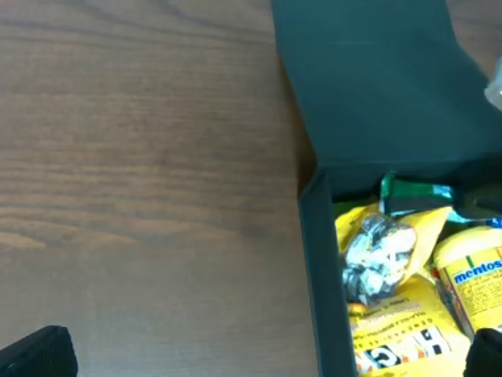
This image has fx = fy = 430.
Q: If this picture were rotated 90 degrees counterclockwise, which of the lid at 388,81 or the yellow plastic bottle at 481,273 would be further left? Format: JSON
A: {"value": "the lid"}
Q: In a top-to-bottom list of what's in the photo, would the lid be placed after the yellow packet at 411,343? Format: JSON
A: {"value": "no"}
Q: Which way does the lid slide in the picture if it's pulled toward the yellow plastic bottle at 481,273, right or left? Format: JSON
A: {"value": "right"}
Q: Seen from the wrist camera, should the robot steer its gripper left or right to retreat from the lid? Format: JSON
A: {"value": "left"}
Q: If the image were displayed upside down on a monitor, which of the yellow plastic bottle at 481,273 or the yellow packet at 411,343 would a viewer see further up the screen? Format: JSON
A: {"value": "the yellow packet"}
